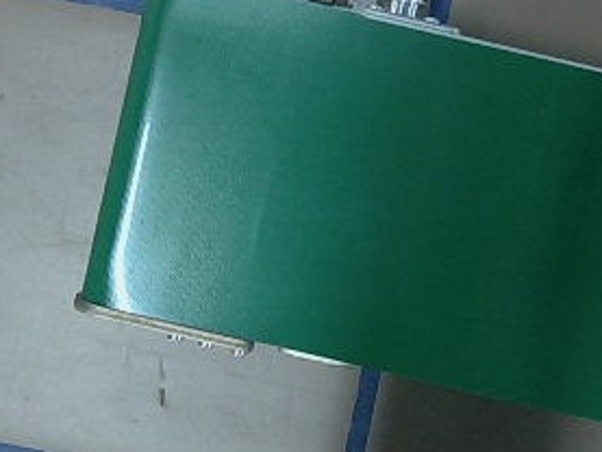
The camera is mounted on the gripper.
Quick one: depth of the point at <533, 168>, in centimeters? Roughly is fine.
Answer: 43
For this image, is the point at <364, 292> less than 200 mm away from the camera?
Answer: nope
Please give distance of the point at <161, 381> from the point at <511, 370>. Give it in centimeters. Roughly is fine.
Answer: 18
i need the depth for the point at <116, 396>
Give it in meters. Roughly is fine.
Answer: 0.52
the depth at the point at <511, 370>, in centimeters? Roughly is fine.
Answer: 44
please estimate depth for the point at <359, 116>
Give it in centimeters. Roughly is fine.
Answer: 43
